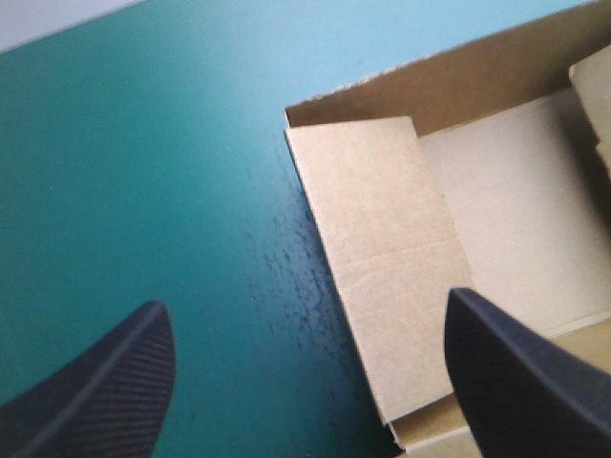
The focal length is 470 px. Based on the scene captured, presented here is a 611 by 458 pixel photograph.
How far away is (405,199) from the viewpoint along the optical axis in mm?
307

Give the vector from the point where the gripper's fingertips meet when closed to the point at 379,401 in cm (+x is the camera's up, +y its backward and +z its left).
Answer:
(-7.2, -13.2, -3.9)

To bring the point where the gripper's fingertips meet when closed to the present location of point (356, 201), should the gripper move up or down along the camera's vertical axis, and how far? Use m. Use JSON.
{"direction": "up", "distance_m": 0.034}

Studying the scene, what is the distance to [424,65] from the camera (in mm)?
308

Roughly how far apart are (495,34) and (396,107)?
7.7cm

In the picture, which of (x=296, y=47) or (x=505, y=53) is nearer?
(x=505, y=53)

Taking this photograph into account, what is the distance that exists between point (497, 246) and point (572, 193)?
7.2 cm

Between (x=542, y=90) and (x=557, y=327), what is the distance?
186 mm

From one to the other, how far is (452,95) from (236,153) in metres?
0.18

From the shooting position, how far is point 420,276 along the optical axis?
29.0cm

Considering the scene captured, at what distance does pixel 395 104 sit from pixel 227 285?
7.61 inches

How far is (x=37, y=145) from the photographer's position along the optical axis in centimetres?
43.2

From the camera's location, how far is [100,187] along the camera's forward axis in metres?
0.42

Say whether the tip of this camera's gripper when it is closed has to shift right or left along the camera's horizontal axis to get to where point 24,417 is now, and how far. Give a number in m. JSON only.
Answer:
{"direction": "left", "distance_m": 0.043}

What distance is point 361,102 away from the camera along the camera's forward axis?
32.4 centimetres

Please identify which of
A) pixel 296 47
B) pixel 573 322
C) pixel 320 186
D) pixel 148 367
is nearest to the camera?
pixel 148 367

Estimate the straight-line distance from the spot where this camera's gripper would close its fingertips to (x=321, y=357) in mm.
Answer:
258

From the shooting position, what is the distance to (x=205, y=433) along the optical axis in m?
0.36

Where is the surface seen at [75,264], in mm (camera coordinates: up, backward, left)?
(-50, -402, 191)

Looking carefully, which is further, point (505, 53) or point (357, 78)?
point (357, 78)

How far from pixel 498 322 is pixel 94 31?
0.47 metres

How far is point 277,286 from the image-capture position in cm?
37.9

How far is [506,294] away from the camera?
35.9 centimetres

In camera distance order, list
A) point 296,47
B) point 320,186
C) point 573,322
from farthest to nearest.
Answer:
1. point 296,47
2. point 573,322
3. point 320,186

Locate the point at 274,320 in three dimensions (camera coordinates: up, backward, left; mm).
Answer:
(-91, -373, 22)

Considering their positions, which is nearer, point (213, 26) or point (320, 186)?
point (320, 186)

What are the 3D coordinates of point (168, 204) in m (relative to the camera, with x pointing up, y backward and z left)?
(0.001, -0.406, 0.114)
